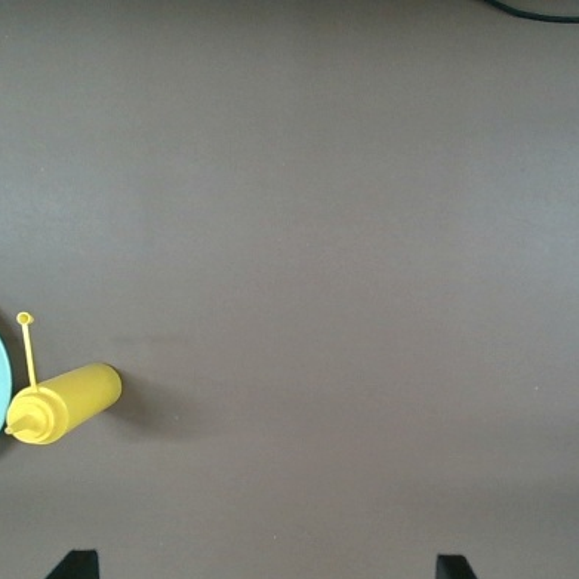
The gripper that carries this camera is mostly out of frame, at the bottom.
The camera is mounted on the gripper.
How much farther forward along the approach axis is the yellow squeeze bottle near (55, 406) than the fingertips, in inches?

For the fingertips to be even with the yellow squeeze bottle near (55, 406), the arm must advance 11.4 in.

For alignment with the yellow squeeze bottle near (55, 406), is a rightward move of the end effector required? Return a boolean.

false

